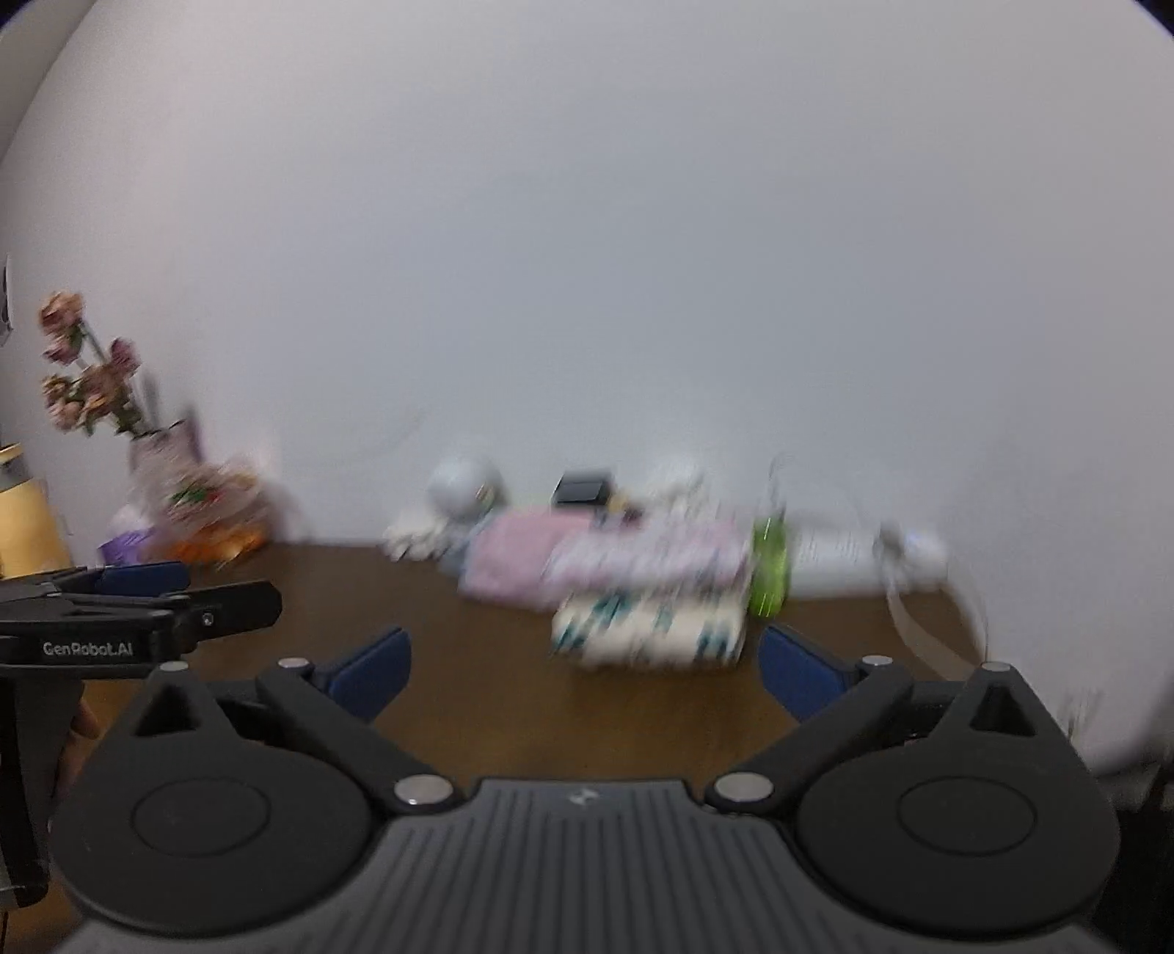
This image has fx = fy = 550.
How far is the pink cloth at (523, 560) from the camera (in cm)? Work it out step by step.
Physical size ~ 10.0 cm
Edges: (513, 604), (536, 510)
Size in pixels = sqrt((536 - 513)**2 + (604 - 510)**2) = 97 px
Depth = focal length * physical size / size in pixels = 550 * 10.0 / 97 = 56.7 cm
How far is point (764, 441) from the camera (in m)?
0.568
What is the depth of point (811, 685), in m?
0.103
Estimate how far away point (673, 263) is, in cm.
52.7
